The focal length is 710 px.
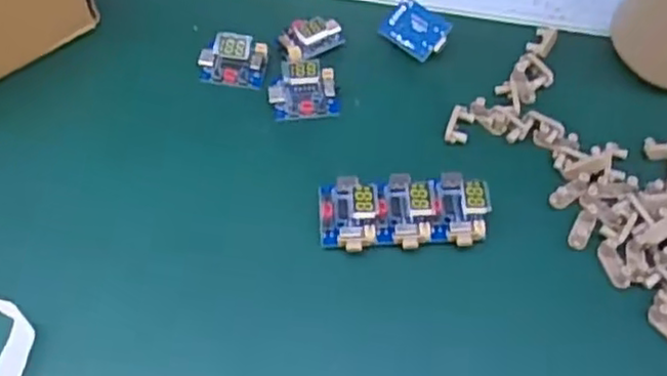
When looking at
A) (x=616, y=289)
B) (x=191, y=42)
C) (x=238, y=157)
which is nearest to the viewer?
(x=616, y=289)

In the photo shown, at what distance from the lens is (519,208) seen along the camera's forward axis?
289mm

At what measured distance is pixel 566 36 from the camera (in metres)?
0.337

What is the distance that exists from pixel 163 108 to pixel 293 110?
2.27 inches

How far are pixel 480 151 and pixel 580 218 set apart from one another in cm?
5.1

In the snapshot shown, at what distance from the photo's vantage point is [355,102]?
32.0 centimetres

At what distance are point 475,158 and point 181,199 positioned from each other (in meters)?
0.125

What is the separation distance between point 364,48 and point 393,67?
0.018 meters

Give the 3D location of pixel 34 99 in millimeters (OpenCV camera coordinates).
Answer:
(-133, -39, 318)

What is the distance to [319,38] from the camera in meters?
0.328

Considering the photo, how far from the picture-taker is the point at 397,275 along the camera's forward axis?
27.4 centimetres

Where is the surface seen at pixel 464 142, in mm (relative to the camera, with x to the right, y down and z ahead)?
(57, -20, 306)

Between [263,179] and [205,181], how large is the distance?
2.4cm

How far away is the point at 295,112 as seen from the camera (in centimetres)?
31.6

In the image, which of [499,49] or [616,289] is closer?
[616,289]

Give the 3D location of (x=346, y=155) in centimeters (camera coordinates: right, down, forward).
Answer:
(0.6, -1.4, 30.6)

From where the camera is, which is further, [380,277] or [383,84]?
[383,84]

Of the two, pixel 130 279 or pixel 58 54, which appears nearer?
pixel 130 279

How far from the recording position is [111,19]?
34.9 centimetres

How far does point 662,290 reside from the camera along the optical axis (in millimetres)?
264

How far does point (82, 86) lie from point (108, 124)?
25 millimetres

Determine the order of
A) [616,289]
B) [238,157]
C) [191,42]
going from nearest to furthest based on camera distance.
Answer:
[616,289] < [238,157] < [191,42]

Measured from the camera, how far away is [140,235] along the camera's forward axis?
0.939 feet
